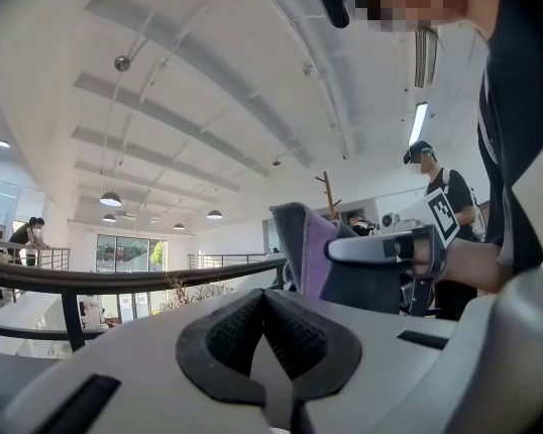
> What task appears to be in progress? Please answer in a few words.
Apparently handling or folding a cloth
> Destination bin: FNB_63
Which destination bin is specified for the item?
Bin FNB_63
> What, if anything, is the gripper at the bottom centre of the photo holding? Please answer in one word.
Nothing
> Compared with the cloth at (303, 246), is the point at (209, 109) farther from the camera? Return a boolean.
True
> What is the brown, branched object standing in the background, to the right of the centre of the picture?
It appears to be a wooden coat stand.
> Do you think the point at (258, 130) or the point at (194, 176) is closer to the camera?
The point at (258, 130)
